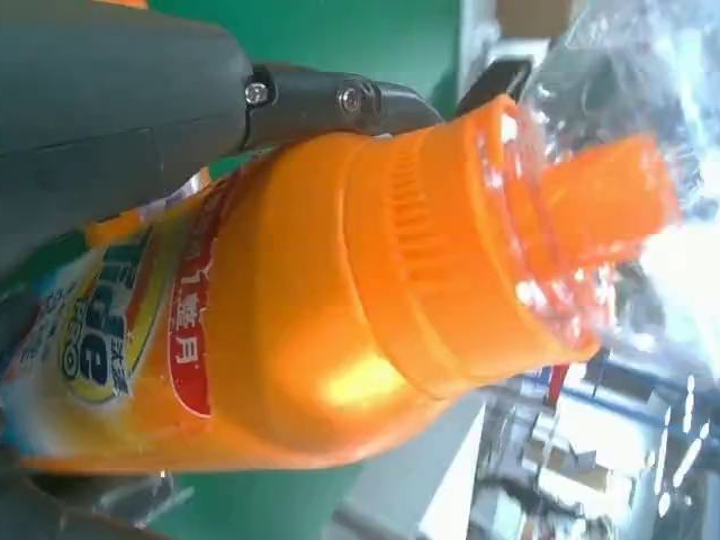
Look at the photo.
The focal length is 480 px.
1. Tell me the distance from the viewpoint to the surface at (449, 92). (in inches) Leave out the unit.
27.7
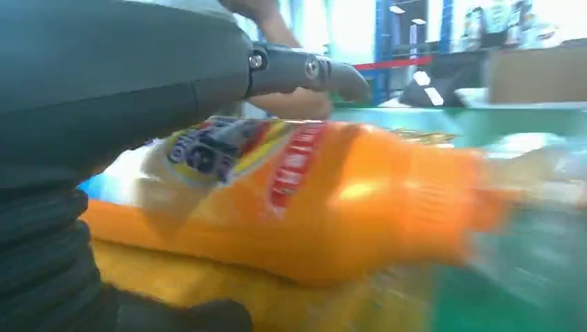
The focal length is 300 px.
2. Tell me the distance from the viewpoint to the surface at (568, 86). (in inches) Leave out the unit.
23.7
